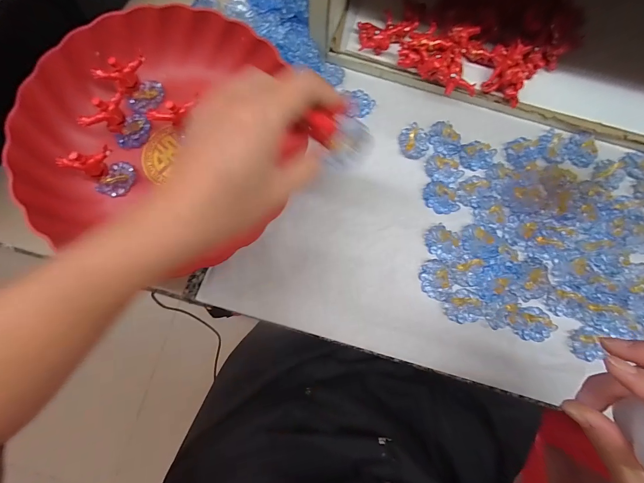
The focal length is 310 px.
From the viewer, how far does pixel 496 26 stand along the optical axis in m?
0.312

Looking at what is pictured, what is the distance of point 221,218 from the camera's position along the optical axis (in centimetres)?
16.2

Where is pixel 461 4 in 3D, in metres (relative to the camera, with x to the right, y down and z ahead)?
(0.145, -0.246, 0.322)

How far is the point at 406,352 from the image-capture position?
28.8 centimetres

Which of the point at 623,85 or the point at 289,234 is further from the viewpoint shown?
the point at 623,85

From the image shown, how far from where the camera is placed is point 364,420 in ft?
1.129

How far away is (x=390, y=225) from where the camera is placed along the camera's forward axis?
1.011 feet

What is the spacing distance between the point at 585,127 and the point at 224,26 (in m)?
0.369

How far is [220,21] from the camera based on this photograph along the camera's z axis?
285 millimetres

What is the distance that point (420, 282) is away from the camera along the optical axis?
0.984ft

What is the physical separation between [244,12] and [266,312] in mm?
311

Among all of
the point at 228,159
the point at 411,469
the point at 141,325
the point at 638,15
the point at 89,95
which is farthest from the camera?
the point at 141,325

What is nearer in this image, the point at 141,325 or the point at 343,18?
the point at 343,18

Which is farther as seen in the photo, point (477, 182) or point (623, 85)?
point (623, 85)

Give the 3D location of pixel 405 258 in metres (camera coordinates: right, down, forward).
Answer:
(0.083, 0.017, 0.304)

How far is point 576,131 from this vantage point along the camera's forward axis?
328mm

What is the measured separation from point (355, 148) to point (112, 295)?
171mm

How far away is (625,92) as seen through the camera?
0.516m

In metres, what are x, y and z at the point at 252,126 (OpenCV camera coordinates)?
(-0.033, -0.055, 0.150)

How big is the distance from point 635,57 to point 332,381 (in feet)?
2.210

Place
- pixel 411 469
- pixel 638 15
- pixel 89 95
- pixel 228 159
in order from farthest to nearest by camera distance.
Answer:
pixel 638 15 > pixel 89 95 > pixel 411 469 > pixel 228 159

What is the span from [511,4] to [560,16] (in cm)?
4.9

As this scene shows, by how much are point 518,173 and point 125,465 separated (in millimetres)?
1227
